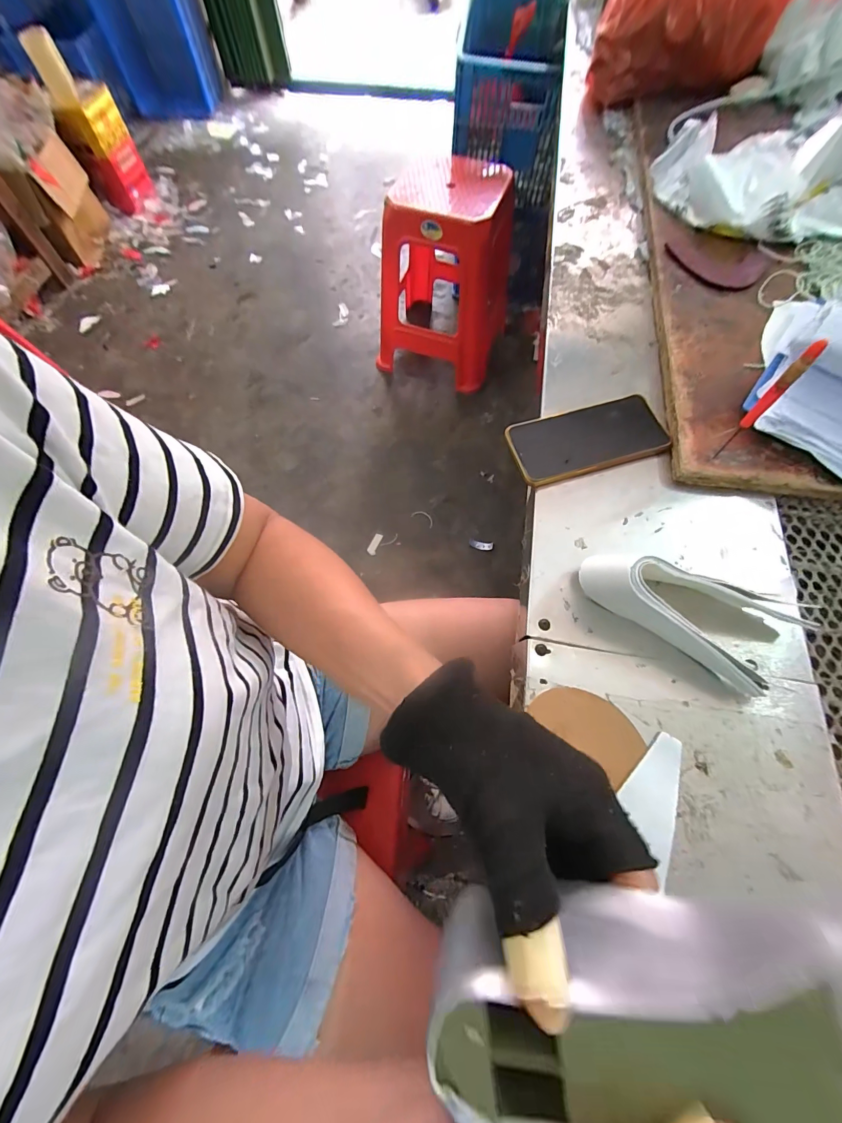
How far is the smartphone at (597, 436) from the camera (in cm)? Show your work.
Edge pixels: (513, 459), (658, 419)
Actual size across the view ≈ 16.0 cm
Apparent size = √((658 - 513)² + (459 - 419)²) = 150 px
Focal length ≈ 390 px
Distance = focal length × actual size / apparent size = 390 × 16.0 / 150 = 41.6 cm
